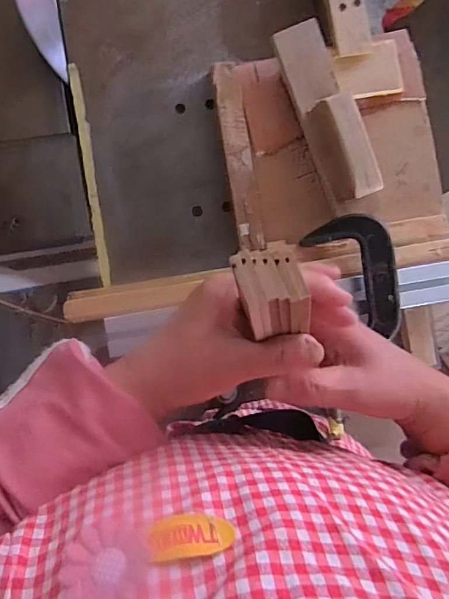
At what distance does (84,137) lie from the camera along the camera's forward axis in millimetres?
472

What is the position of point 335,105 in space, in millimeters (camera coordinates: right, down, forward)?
(104, -186, 437)

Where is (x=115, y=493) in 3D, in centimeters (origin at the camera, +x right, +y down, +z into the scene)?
(-5.6, 9.9, 22.6)

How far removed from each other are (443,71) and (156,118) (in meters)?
1.29

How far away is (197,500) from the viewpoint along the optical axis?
0.22m

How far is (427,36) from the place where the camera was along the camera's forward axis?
4.579 ft

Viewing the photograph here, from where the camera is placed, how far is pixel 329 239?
0.47 meters

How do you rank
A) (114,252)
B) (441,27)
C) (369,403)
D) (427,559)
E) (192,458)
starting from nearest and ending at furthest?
1. (427,559)
2. (192,458)
3. (369,403)
4. (114,252)
5. (441,27)

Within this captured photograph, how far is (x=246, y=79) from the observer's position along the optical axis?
478 millimetres

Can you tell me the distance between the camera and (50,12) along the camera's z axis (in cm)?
46.4

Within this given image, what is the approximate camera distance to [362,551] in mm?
193

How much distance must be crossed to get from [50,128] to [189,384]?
1.162 feet

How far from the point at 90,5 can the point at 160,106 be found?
0.450 ft

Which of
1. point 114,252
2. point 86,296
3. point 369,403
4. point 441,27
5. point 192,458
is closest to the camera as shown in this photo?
point 192,458

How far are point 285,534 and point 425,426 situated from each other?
5.94 inches

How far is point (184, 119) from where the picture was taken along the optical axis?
0.49m

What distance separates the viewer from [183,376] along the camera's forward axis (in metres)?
0.26

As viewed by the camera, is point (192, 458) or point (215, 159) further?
point (215, 159)

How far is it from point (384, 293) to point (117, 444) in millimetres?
307

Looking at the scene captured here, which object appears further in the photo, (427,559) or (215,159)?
(215,159)

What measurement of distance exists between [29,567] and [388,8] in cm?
146.1

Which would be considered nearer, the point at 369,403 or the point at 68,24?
the point at 369,403

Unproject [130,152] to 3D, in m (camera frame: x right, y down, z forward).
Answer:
(-0.105, -0.163, 0.481)
